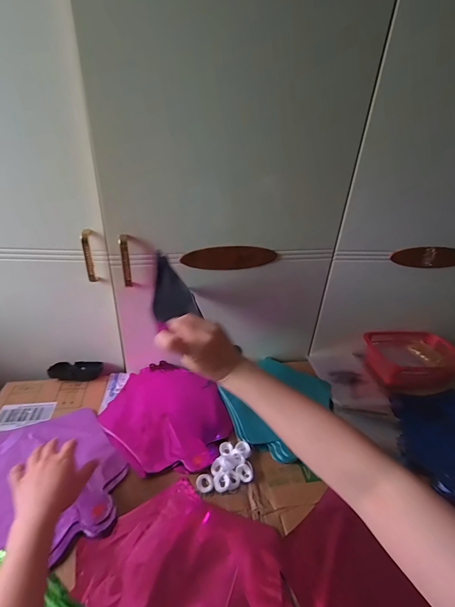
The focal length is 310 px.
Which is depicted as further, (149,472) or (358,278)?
(358,278)

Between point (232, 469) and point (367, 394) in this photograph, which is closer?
point (232, 469)

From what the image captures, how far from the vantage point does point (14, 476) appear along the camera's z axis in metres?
0.43

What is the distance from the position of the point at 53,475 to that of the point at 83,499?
0.356 ft

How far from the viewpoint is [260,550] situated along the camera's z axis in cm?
43.9

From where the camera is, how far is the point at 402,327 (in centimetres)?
116.3

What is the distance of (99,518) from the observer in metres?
0.46

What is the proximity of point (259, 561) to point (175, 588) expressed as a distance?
11.5cm

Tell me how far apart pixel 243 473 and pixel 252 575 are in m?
0.14

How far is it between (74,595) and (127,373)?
0.40 m

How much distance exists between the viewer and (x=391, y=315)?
1.17 metres

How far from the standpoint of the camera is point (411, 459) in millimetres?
586

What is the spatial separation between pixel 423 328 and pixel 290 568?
93.6cm

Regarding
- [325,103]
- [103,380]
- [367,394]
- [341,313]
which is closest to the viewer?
[325,103]

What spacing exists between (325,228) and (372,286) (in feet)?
1.93

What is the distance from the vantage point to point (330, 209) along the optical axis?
650mm

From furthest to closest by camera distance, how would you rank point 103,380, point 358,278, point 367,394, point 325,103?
point 358,278 > point 367,394 > point 103,380 > point 325,103

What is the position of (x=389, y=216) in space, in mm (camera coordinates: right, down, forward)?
(715, -383, 1378)

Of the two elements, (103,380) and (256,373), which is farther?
(103,380)

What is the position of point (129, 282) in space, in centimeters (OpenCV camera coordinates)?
(-18.9, -4.1, 60.0)

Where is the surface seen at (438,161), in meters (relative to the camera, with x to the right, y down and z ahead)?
(0.702, -0.471, 1.037)

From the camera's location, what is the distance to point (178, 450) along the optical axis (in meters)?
0.56

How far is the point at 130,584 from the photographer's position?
0.40 metres
